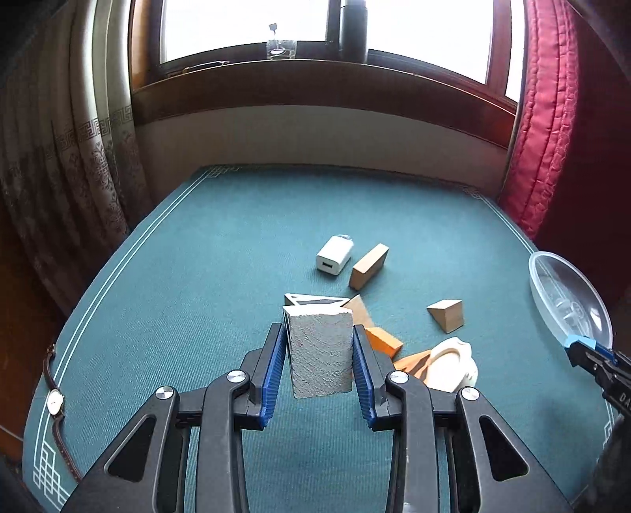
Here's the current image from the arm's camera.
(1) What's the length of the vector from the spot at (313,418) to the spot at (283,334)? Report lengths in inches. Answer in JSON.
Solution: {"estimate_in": 3.7}
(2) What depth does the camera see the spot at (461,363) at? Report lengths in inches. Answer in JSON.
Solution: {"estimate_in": 5.2}
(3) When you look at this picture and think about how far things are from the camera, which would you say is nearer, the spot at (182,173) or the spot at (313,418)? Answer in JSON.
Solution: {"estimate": "spot at (313,418)"}
